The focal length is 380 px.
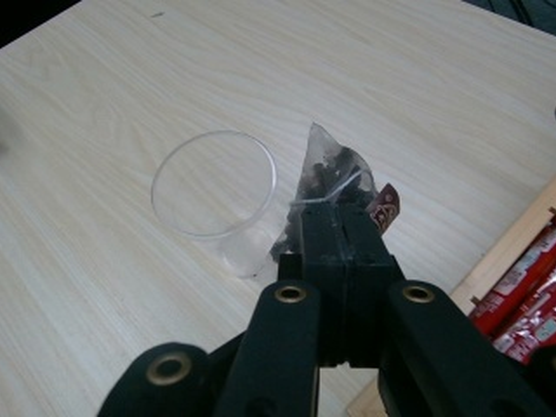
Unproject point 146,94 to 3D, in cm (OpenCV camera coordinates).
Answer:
(-13.2, -11.5, 39.0)

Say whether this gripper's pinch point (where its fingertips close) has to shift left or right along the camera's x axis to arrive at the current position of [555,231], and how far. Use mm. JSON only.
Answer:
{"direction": "right", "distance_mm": 127}

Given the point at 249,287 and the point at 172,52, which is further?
the point at 172,52

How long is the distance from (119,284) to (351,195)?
21.7 centimetres

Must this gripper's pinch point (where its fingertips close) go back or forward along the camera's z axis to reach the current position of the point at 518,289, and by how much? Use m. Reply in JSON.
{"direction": "forward", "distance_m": 0.068}

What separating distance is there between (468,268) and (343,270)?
216 mm

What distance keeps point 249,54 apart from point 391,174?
8.09 inches

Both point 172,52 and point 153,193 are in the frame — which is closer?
point 153,193

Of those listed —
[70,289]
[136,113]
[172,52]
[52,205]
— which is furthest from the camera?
[172,52]

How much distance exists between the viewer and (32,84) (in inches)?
16.66

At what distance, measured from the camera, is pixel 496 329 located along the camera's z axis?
178 millimetres

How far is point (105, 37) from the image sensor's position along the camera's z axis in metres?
0.448

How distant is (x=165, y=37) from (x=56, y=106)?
139 mm

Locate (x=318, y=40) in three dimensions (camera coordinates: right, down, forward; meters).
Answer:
(0.044, -0.177, 0.396)

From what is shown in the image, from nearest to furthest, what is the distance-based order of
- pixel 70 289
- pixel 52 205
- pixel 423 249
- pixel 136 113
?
1. pixel 423 249
2. pixel 70 289
3. pixel 52 205
4. pixel 136 113

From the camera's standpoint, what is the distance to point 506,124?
31.3cm

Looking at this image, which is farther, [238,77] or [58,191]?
[238,77]

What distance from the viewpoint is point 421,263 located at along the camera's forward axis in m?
0.265

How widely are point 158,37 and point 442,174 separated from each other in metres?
0.343

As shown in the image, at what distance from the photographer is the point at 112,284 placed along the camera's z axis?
0.292m

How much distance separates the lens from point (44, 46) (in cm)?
45.5

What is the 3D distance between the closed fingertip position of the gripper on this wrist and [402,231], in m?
0.185

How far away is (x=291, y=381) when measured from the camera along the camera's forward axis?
5.3 cm

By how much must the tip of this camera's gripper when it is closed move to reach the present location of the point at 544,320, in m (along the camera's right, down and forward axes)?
(0.109, 0.046, 0.056)

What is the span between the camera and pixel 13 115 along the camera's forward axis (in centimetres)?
40.2

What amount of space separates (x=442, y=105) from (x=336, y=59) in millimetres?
115

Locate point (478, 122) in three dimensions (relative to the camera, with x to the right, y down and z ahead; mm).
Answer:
(175, -75, 318)
